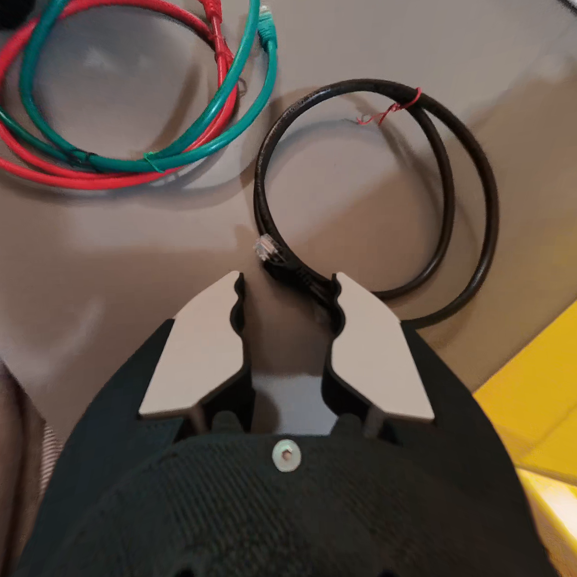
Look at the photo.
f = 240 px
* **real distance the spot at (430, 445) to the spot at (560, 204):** 21.7 cm
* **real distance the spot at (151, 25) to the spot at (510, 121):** 27.2 cm
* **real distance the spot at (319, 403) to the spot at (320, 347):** 3.2 cm
